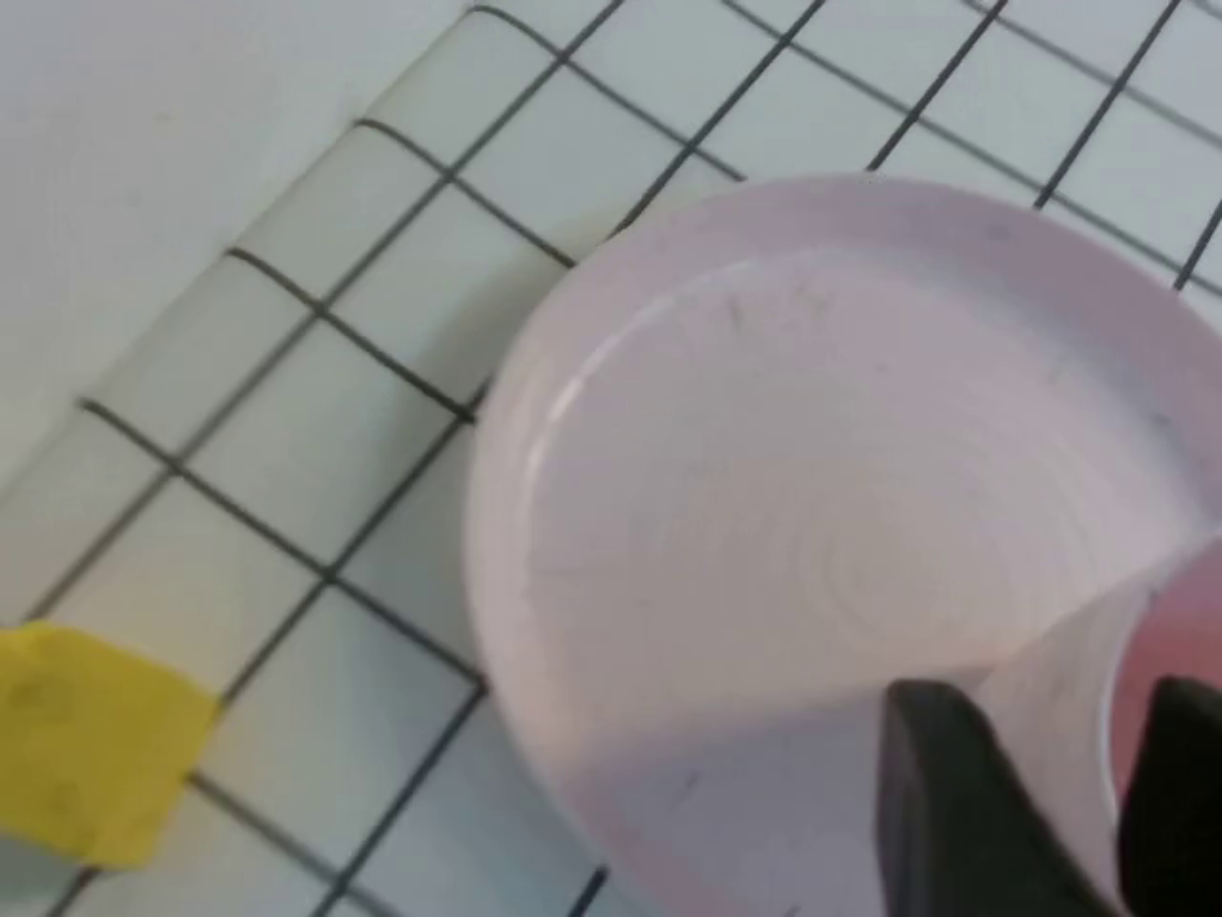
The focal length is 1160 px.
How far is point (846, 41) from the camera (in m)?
0.334
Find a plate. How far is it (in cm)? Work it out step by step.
Position in the image: (829, 434)
Opposite edges: (553, 295), (988, 664)
Span in the image = √((988 - 553)² + (664 - 295)²) = 570 px
Physical span ≈ 12.6 cm
Distance from the camera = focal length × physical span / span in the image = 1160 × 12.6 / 570 = 25.6 cm
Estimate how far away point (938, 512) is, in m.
0.266
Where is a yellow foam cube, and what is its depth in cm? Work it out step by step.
Position in the image: (104, 730)
Opposite edges: (42, 843), (117, 649)
Span in the image = √((117 - 42)² + (843 - 649)²) = 208 px
Physical span ≈ 3.5 cm
Distance from the camera = focal length × physical span / span in the image = 1160 × 3.5 / 208 = 19.5 cm
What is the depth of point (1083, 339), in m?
0.285
